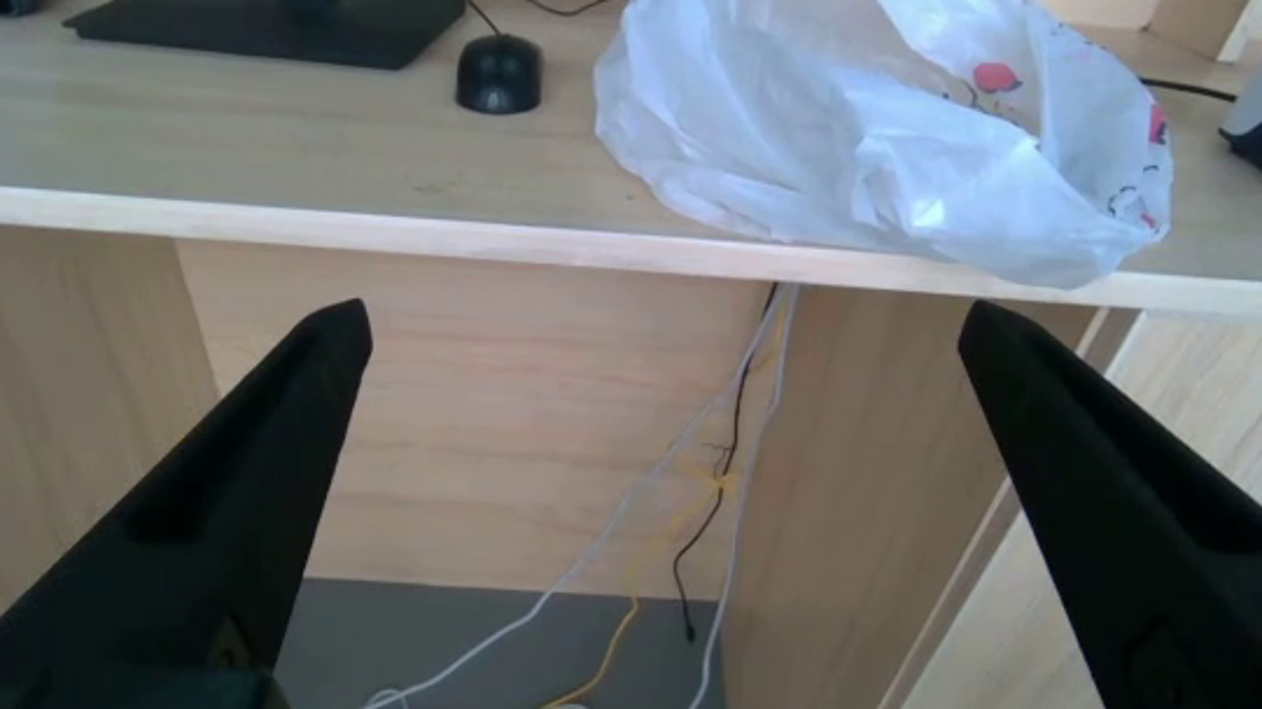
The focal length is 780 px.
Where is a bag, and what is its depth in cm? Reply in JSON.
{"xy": [875, 87], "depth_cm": 26.0}
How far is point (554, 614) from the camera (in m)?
1.235
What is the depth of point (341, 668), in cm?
116.3
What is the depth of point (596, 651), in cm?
119.6
